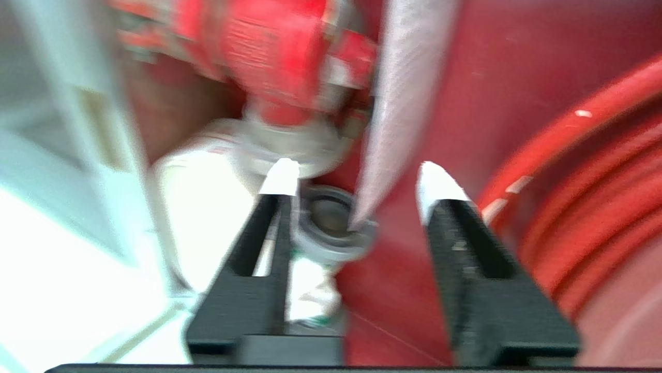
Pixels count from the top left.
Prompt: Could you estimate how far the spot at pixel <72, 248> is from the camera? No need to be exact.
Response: 65cm

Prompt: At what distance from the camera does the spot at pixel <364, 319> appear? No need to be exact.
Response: 59cm

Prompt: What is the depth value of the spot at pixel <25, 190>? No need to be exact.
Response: 59cm

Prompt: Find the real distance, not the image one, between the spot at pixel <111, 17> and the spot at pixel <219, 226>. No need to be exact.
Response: 23cm

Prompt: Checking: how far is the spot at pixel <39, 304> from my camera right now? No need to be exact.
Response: 57cm

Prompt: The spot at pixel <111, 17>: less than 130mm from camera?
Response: no

